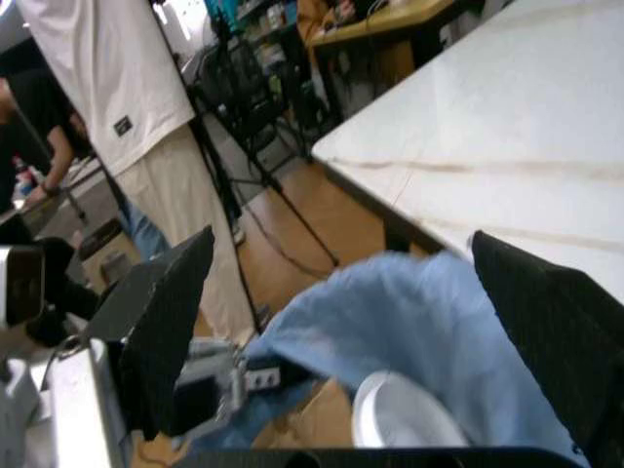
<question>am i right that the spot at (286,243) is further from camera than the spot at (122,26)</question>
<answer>Yes</answer>
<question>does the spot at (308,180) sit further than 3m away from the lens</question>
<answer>No</answer>
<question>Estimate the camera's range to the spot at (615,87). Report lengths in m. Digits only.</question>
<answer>0.311</answer>
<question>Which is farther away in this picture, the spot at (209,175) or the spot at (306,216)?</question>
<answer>spot at (306,216)</answer>
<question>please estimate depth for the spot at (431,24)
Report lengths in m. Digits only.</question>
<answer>1.091</answer>
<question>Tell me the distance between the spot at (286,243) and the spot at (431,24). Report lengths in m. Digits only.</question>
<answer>1.199</answer>
